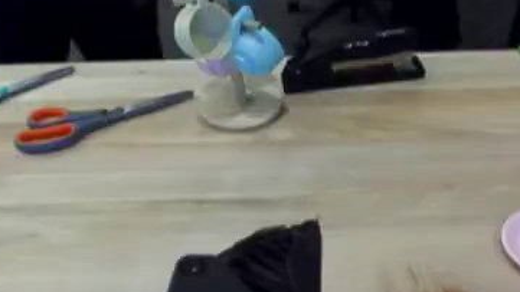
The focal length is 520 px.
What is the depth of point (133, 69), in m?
0.70
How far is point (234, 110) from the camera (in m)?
0.63
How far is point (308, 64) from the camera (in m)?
0.64
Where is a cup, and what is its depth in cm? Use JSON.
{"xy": [258, 52], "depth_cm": 54.3}
